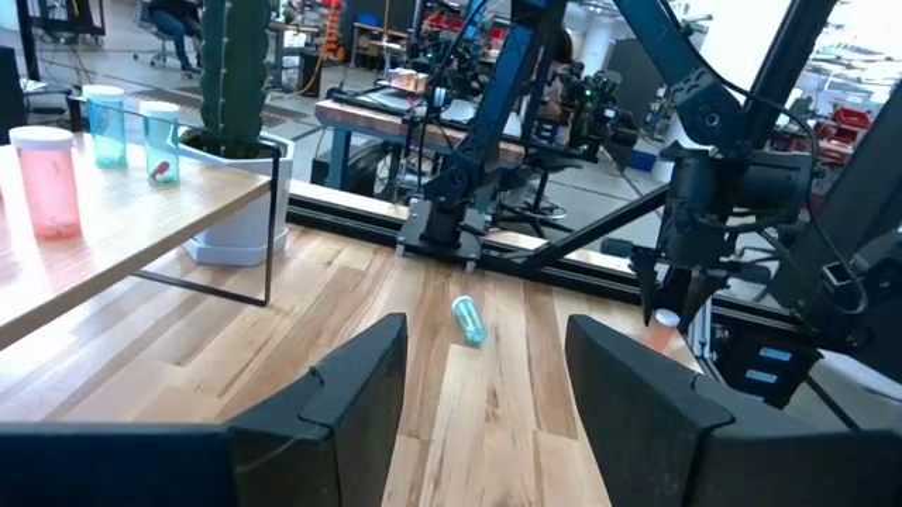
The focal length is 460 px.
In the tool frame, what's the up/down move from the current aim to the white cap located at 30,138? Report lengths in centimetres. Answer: 3.1 up
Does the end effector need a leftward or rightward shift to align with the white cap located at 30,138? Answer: left
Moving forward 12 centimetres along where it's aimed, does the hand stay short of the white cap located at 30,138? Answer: yes
